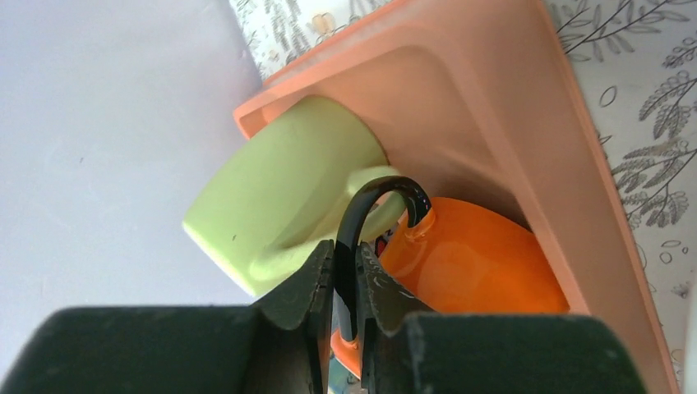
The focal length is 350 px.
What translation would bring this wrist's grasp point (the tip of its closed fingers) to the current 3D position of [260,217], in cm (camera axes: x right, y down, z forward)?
(-4.3, -1.0, 2.7)

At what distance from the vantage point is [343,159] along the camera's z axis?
193 mm

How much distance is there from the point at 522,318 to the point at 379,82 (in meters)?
0.15

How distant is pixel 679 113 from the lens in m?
0.11

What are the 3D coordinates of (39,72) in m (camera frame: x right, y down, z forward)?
(-0.172, -0.071, 0.194)

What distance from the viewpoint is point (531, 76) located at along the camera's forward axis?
0.11 meters

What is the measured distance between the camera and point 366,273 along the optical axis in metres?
0.10

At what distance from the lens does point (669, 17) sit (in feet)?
0.31

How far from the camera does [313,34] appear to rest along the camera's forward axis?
203 millimetres

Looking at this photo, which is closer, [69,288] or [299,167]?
[299,167]

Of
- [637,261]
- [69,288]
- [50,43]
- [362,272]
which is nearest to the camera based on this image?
[362,272]

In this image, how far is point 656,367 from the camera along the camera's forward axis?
0.17 metres

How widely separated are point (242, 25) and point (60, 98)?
122 millimetres

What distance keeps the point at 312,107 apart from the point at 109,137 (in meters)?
0.14

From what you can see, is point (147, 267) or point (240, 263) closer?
point (240, 263)

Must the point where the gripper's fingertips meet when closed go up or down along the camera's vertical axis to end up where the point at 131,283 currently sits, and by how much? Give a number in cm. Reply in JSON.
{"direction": "down", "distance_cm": 4.9}

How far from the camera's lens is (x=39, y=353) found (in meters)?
0.03

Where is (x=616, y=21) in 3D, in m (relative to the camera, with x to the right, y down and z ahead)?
(0.078, -0.052, 0.102)

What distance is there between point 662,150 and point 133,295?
1.140 feet

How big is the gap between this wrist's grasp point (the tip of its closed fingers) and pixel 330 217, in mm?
37

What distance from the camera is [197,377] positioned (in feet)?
0.10

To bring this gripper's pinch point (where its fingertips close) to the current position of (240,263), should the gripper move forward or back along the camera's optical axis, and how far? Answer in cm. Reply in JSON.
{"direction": "forward", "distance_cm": 2.6}

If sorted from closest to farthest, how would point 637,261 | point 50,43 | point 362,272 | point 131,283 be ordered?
point 362,272 < point 637,261 < point 50,43 < point 131,283

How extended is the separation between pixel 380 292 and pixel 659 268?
0.14 metres

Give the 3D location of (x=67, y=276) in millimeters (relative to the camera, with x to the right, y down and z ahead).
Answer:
(-200, 54, 248)

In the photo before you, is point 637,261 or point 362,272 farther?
point 637,261

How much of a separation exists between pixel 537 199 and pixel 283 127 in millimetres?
132
